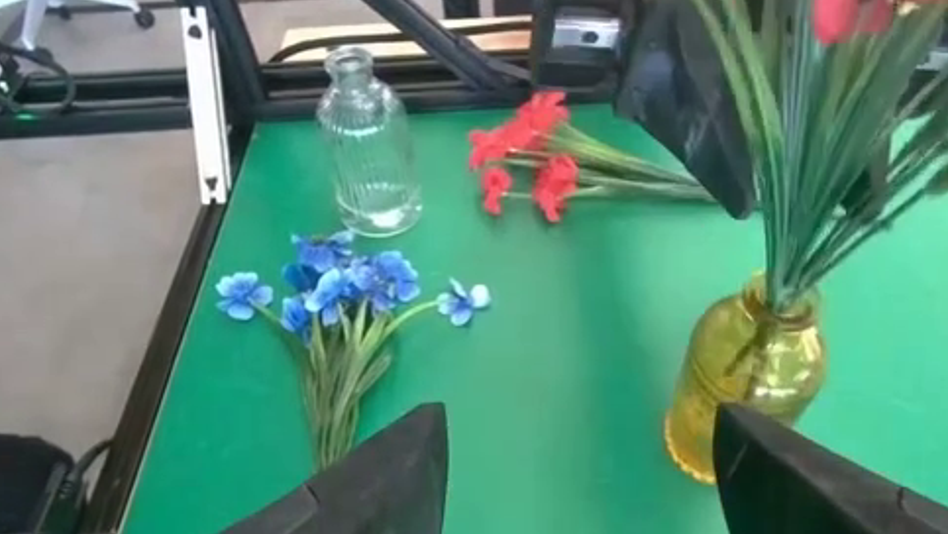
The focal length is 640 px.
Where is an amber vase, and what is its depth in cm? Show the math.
Location: (748, 379)
Edge pixels: (683, 361), (805, 406)
Apparent size = √((805 − 683)² + (406 − 361)²) = 130 px
True size ≈ 5.7 cm
Distance from the camera = focal length × true size / apparent size = 640 × 5.7 / 130 = 28.1 cm
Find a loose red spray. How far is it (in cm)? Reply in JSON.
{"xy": [536, 156], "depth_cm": 49.7}
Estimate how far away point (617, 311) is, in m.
0.43
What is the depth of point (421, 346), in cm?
41.6
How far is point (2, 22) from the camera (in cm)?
237.8
